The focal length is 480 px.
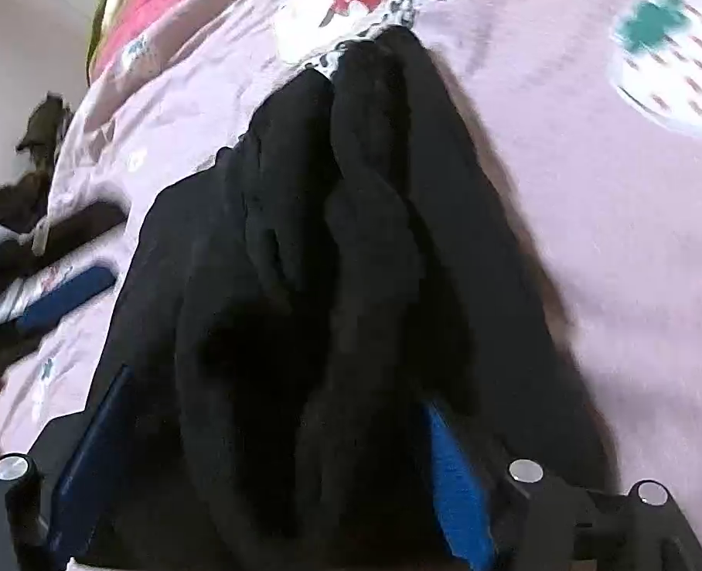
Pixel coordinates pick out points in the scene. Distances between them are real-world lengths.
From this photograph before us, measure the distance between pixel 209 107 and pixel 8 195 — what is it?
171.8 cm

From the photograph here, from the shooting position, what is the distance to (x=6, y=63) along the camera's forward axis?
207.2 cm

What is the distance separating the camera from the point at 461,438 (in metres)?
0.089

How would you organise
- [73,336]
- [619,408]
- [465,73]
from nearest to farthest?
[619,408], [465,73], [73,336]

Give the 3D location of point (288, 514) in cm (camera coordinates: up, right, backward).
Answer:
(-6.3, -1.5, -11.9)

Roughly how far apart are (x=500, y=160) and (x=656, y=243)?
0.076 metres

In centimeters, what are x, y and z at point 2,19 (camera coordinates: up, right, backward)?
(176.4, -223.1, -213.1)

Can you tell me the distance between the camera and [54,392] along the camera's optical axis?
0.412 meters

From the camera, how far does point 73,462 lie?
0.071 meters

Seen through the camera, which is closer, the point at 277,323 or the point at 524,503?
the point at 524,503

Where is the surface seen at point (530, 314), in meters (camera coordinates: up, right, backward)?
(-0.008, 0.050, -0.126)

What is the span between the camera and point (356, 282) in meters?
0.123

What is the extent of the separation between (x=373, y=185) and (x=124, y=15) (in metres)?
0.983

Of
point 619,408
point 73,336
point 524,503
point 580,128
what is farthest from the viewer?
point 73,336

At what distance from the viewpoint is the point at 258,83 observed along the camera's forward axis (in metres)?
0.377

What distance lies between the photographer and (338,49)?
0.306m

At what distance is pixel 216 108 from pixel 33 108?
2548 millimetres

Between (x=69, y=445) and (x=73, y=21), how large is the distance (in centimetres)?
367.2

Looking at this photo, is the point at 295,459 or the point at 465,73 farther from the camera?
the point at 465,73

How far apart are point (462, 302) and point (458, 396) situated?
27 millimetres

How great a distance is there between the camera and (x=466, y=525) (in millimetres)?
77

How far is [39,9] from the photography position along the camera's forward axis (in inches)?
94.94

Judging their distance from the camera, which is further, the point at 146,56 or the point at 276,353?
the point at 146,56
